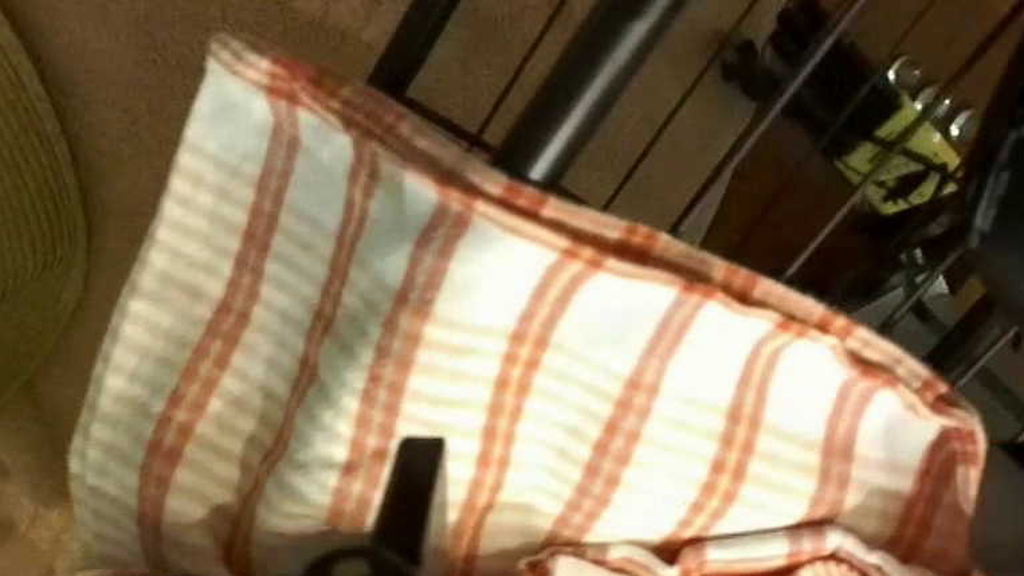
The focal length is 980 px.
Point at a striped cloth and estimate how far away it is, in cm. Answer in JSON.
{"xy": [713, 454], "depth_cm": 22.7}
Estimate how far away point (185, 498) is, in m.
0.23
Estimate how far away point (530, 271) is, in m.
0.20
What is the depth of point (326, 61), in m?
0.49
